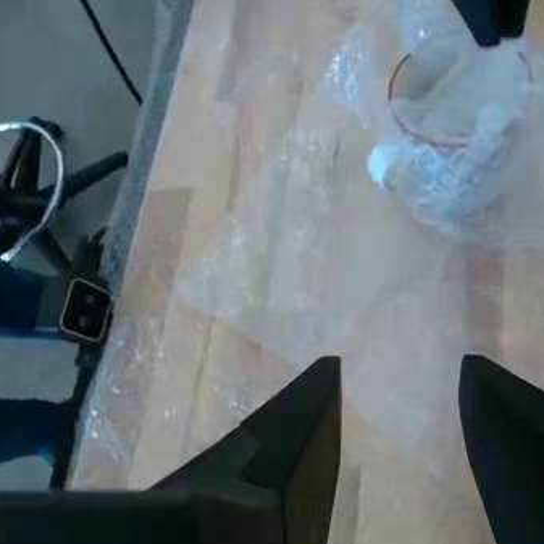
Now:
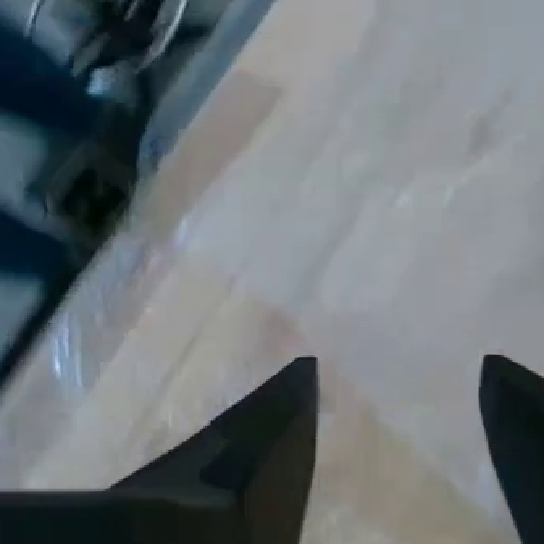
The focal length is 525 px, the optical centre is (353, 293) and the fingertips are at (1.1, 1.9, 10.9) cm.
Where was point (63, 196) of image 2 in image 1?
[65, 317]
